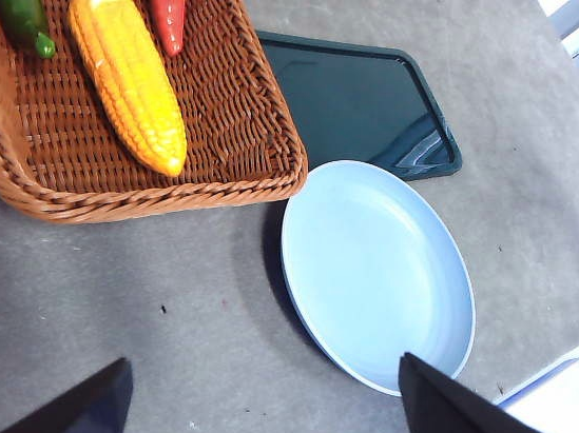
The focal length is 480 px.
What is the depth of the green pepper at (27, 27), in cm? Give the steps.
Physical span ≈ 2.6 cm
Endpoints: (7, 34), (47, 21)
Span in the image = √((47 − 7)² + (34 − 21)²) = 42 px
Depth = focal length × physical span / span in the image = 480 × 2.6 / 42 = 29.7 cm
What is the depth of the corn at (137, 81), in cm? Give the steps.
Physical span ≈ 4.4 cm
Endpoints: (101, 98), (164, 70)
Span in the image = √((164 − 101)² + (98 − 70)²) = 69 px
Depth = focal length × physical span / span in the image = 480 × 4.4 / 69 = 30.6 cm
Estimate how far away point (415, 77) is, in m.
0.573
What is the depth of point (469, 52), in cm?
69.0
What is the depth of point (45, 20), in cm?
30.9
